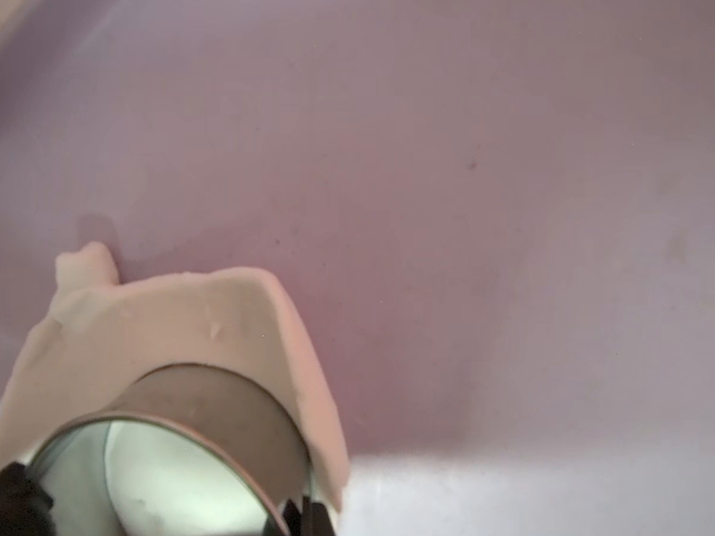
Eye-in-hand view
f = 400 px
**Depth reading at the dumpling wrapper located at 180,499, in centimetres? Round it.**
10

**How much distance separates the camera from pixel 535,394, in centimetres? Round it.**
11

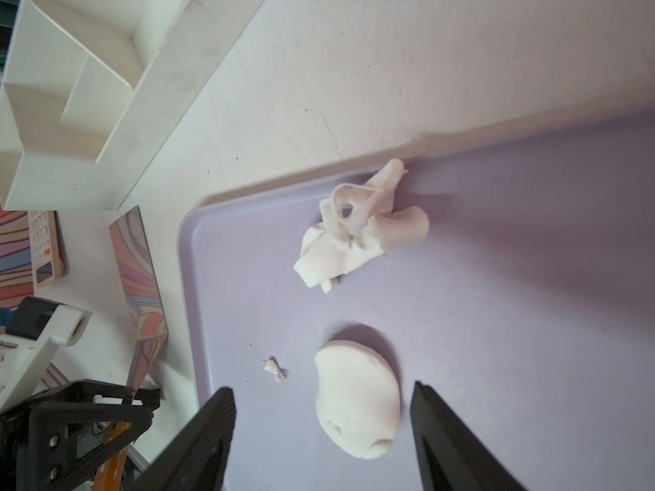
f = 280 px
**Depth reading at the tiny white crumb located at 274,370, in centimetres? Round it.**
22

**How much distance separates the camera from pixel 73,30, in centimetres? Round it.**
19

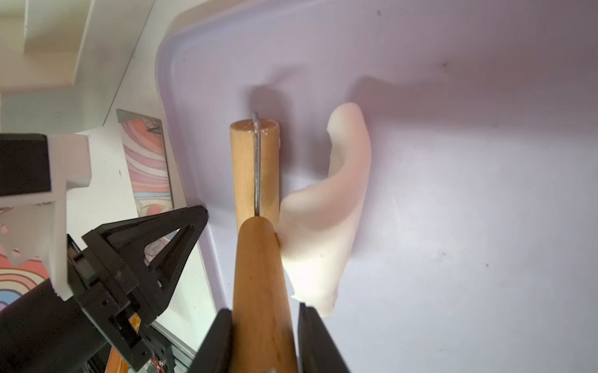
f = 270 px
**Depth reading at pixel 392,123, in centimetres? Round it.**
13

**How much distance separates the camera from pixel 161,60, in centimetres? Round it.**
19

